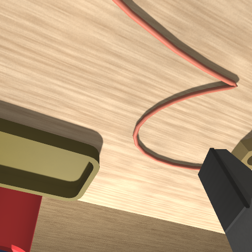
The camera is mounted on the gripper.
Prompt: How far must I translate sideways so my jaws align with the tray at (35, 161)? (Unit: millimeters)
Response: Left: 58mm.

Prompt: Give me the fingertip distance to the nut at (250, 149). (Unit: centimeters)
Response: 15.3cm.

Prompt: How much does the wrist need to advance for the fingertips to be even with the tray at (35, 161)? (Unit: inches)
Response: 2.8in.

